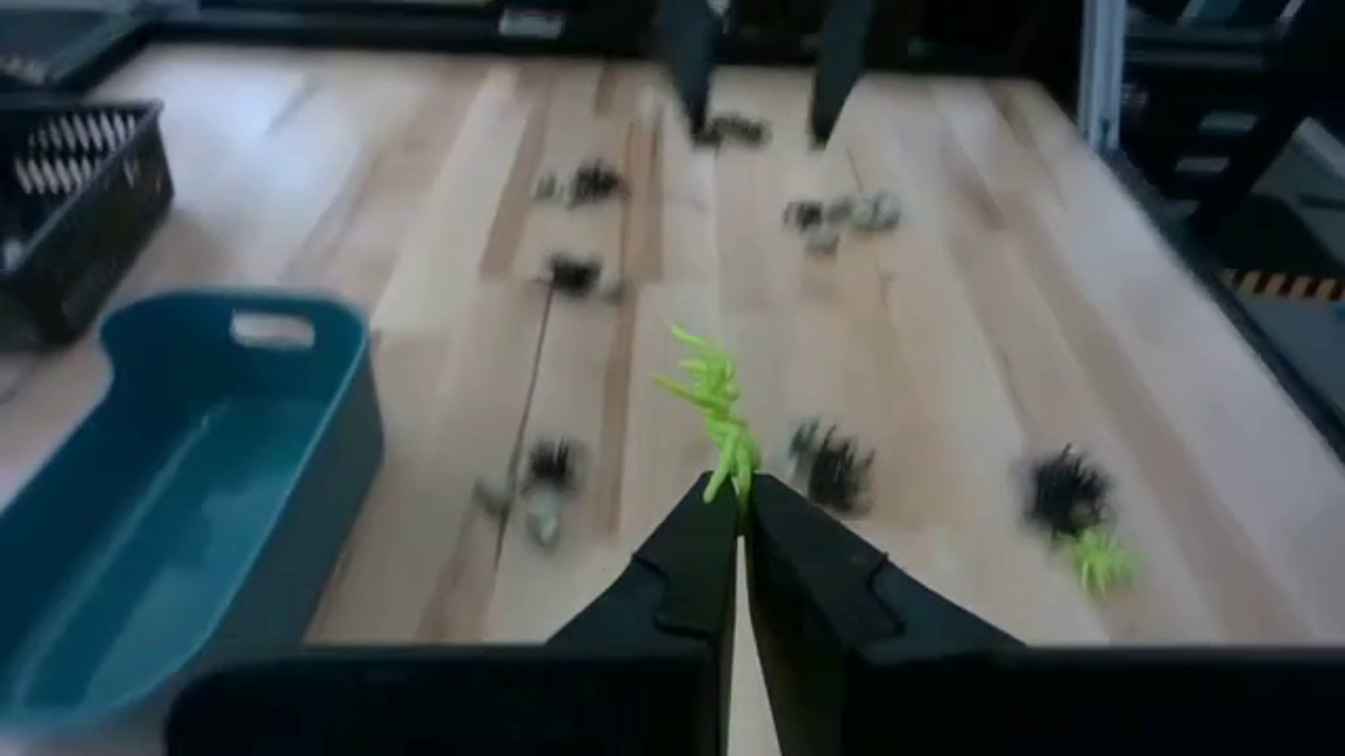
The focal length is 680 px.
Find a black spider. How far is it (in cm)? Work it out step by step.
Position in the image: (1072, 486)
Edge pixels: (1032, 492), (1108, 492)
Size in the image = 1108 - 1032 = 76 px
Actual size ≈ 3.3 cm
Distance from the camera = focal length · actual size / size in the image = 680 · 3.3 / 76 = 29.5 cm
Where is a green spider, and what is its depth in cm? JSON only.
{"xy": [1104, 563], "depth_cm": 25.7}
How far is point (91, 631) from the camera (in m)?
0.224
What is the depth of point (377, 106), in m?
0.484
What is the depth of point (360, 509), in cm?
26.4
